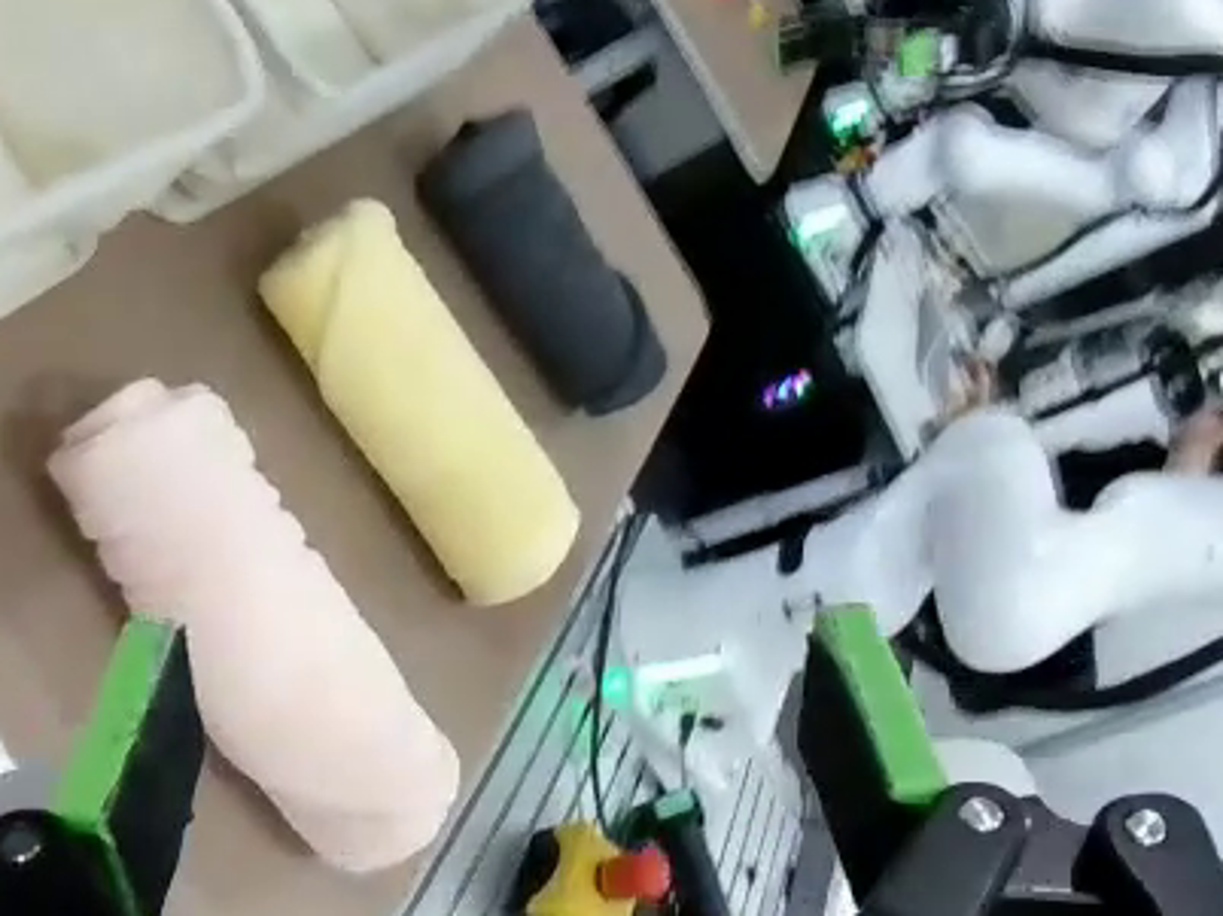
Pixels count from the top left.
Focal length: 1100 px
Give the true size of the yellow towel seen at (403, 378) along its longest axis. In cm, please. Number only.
21.1
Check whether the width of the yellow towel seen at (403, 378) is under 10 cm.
yes
